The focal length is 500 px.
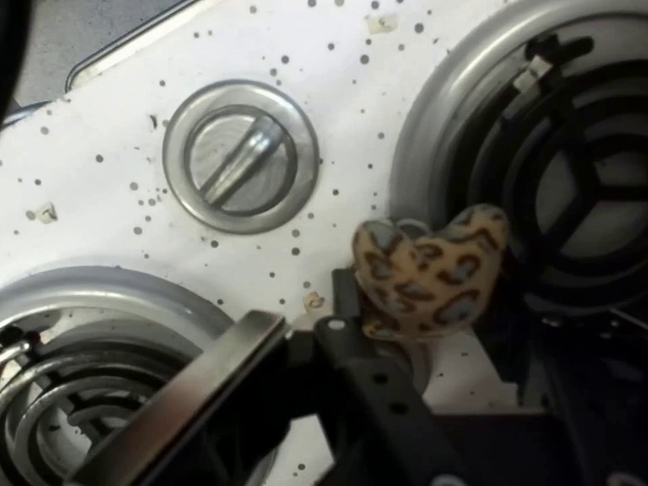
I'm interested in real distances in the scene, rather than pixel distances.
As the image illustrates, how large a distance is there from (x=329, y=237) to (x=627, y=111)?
10.8 cm

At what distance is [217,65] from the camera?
16.6cm

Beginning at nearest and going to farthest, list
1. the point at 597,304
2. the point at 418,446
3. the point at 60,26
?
the point at 418,446 → the point at 597,304 → the point at 60,26

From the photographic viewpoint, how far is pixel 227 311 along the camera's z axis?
7.76 inches

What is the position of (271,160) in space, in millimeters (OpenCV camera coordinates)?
(-18, -29, 174)

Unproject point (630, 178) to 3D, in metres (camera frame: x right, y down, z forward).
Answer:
(0.108, -0.023, 0.172)

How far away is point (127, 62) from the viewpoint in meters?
0.17

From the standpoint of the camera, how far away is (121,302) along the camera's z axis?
18.5 centimetres

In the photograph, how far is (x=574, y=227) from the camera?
172 mm

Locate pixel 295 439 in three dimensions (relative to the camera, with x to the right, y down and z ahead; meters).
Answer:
(-0.012, 0.087, 0.220)

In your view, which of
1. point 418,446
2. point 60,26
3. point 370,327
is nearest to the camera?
point 418,446

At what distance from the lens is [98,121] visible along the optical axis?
0.17m

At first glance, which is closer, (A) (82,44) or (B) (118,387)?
(B) (118,387)

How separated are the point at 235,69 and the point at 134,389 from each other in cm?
12.4

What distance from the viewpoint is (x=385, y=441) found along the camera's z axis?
7.8 centimetres

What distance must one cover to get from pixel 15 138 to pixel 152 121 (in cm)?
4.8

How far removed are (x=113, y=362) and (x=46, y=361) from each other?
24mm

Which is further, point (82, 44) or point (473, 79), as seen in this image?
point (82, 44)

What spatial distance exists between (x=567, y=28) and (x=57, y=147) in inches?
6.85

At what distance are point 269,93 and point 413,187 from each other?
0.06 metres

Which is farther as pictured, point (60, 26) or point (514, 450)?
point (60, 26)

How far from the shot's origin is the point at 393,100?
171mm

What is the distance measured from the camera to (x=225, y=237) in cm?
18.7
